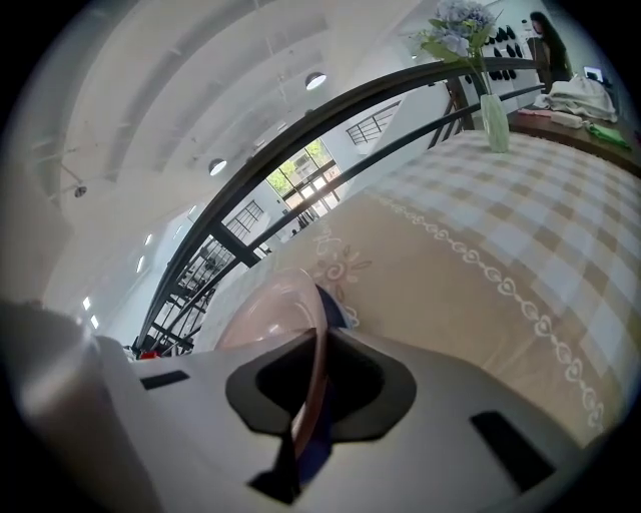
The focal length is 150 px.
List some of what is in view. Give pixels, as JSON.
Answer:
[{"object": "flower vase", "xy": [493, 119]}, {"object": "round blue plate", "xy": [336, 307]}]

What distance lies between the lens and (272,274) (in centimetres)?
38.2

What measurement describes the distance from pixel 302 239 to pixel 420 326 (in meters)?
0.344

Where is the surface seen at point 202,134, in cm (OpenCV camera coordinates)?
(-325.0, -324.1, 276.3)

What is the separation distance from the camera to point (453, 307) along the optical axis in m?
0.114

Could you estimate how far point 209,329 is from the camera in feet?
1.314

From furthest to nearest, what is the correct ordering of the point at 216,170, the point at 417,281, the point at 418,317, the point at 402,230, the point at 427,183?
the point at 216,170
the point at 427,183
the point at 402,230
the point at 417,281
the point at 418,317

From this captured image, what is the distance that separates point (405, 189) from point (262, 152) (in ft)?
1.401

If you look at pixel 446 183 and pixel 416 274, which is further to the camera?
pixel 446 183

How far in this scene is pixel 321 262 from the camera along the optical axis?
29.2cm

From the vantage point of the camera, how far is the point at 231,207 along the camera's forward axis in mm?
498

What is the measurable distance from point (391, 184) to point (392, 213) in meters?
0.132

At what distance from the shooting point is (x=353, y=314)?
0.580 ft

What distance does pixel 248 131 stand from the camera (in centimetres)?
409.1

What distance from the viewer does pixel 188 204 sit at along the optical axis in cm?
337.6

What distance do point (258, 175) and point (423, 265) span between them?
0.517 meters

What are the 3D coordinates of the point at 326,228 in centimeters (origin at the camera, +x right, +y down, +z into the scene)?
(0.5, -6.6, 37.6)

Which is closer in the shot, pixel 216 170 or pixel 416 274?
pixel 416 274
